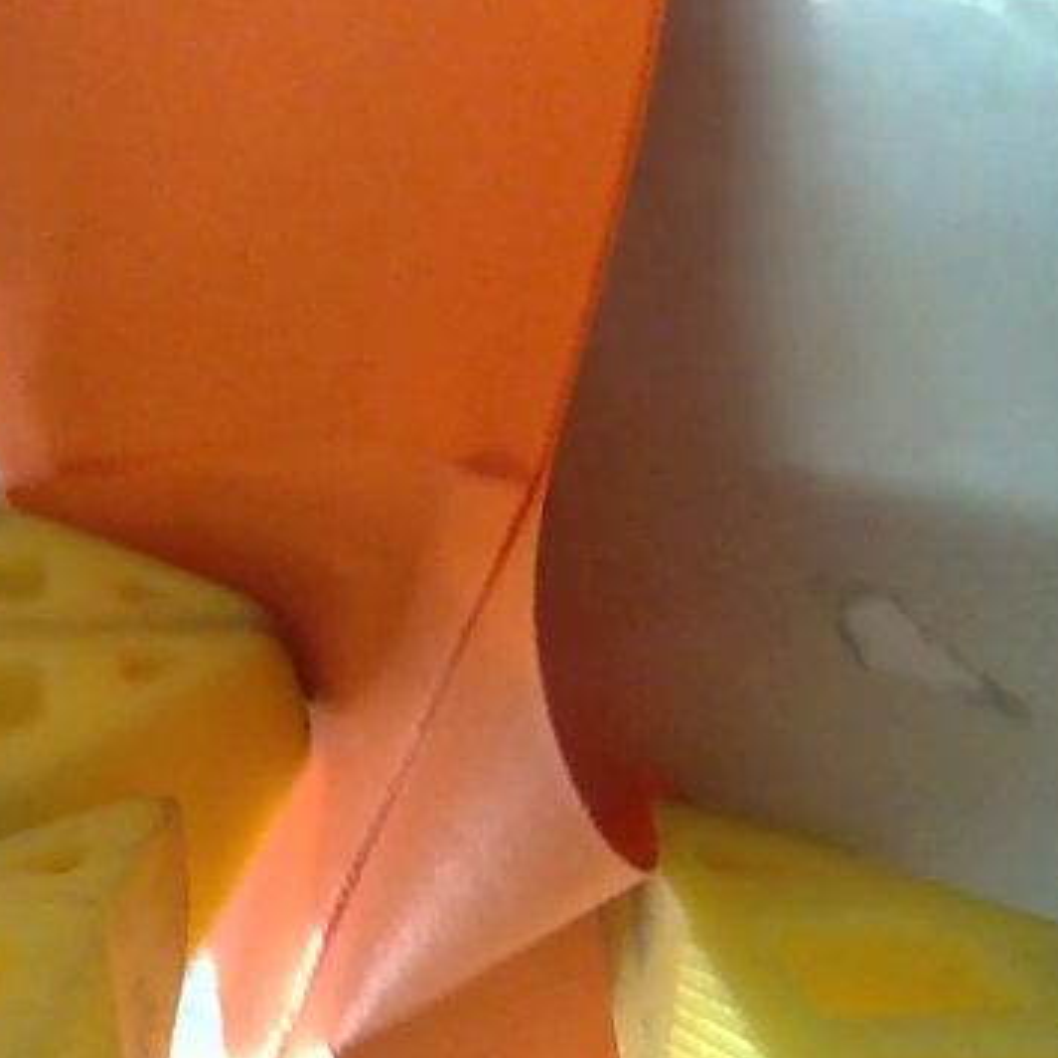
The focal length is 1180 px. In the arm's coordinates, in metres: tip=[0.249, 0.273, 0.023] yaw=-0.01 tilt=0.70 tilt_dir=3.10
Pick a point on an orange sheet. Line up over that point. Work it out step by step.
Orange sheet: at (230, 10)
Spot straight below the gripper: (458, 798)
Offset right in the picture ≈ -0.028 m
Offset up in the picture ≈ 0.062 m
Picture right, in the arm's axes = (cos(yaw), sin(yaw)) = (cos(-0.01), sin(-0.01)) = (1.000, -0.010)
Picture up, in the arm's axes = (-sin(yaw), cos(yaw)) = (0.010, 1.000)
Move = offset right × picture right + offset up × picture up = -0.028 × (1.000, -0.010) + 0.062 × (0.010, 1.000) = (-0.027, 0.062) m
New position = tip + move = (0.249, 0.273) + (-0.027, 0.062) = (0.222, 0.335) m
Distance to move = √((-0.027)² + 0.062²) = 0.068 m
Lined up before the move (within 0.02 m)? 0.068 ≥ 0.02, so no
